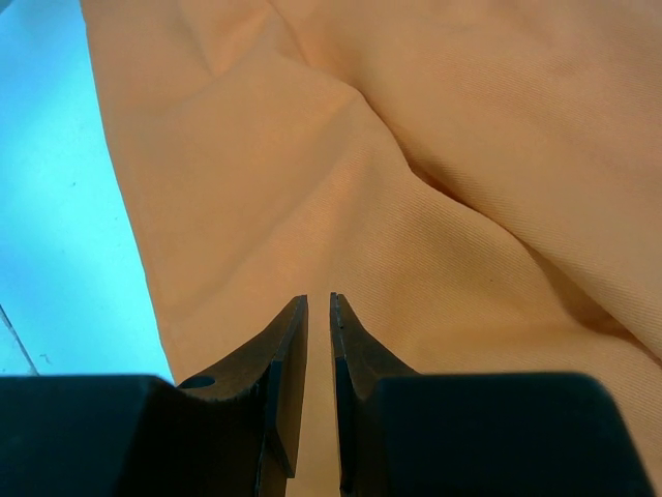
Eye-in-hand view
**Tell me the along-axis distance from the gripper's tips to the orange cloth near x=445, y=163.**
It's 10.7 cm.

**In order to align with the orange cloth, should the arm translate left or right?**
Right, that's it.

